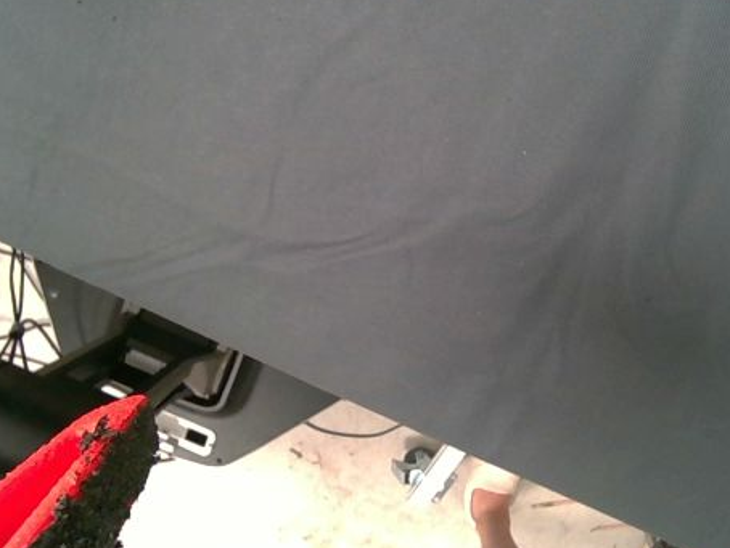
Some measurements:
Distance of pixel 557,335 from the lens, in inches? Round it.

13 inches or so.

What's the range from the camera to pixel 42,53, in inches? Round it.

Its depth is about 12 inches.

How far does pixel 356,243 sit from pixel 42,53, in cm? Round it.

roughly 18 centimetres

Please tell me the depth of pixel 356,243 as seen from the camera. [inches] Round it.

Depth: 13 inches.

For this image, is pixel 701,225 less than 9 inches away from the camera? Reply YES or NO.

NO

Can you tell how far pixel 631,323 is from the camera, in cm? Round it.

The depth is 32 centimetres.

